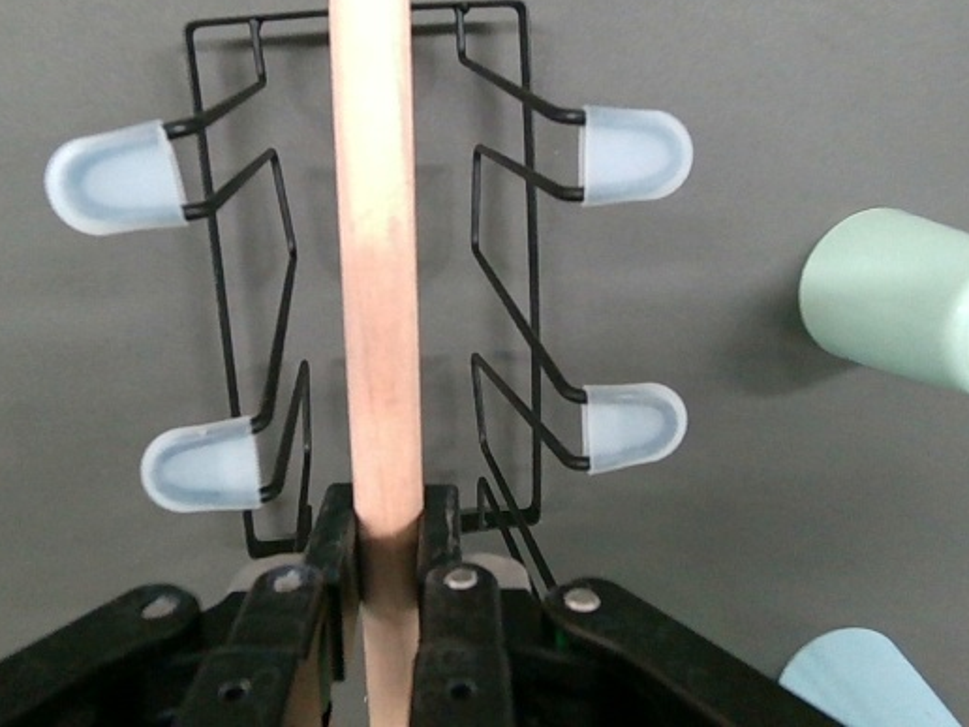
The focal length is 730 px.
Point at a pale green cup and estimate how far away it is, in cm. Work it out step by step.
Pixel: (907, 295)
Edge pixels: (905, 374), (949, 227)
Apparent size = sqrt((949 - 905)^2 + (374 - 227)^2) = 153 px
Real size ≈ 6.4 cm
Depth = focal length * real size / apparent size = 730 * 6.4 / 153 = 30.5 cm
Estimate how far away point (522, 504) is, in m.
0.359
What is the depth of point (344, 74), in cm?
13.0
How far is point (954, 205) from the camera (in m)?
0.356
